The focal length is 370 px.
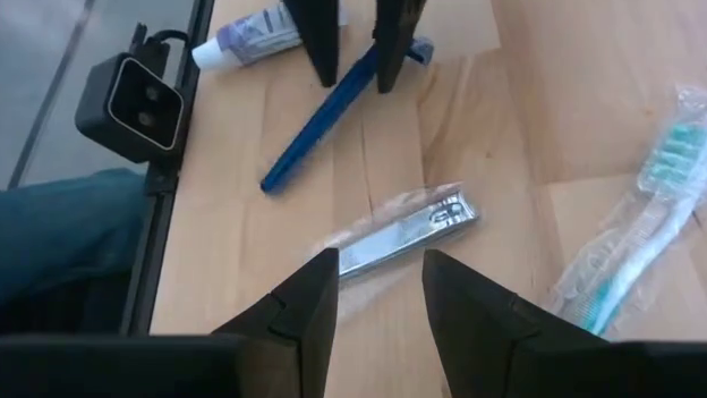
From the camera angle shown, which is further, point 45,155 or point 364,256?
point 45,155

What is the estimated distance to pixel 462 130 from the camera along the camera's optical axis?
178 mm

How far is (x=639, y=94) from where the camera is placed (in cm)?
15.8

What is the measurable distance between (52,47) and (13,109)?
416 millimetres

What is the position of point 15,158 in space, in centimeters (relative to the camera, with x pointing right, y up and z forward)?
(-166.7, 20.1, 180.0)

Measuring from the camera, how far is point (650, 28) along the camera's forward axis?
0.549 ft

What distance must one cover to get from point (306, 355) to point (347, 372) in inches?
3.90

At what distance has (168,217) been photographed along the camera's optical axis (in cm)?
21.6

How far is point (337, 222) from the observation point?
18.1 centimetres

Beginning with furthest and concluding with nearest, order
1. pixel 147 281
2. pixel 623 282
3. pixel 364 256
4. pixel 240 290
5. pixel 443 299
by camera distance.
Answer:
pixel 147 281, pixel 240 290, pixel 364 256, pixel 623 282, pixel 443 299

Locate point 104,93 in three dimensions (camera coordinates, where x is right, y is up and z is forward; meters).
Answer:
(-0.130, 0.055, 0.191)

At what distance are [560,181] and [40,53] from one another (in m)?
2.817

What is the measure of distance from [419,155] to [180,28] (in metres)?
0.228

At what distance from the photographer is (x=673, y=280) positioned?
0.130 metres

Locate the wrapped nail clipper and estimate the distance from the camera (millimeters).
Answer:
(403, 230), 164 millimeters

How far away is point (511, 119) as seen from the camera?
6.78 inches

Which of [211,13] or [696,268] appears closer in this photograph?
[696,268]

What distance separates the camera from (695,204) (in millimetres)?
130
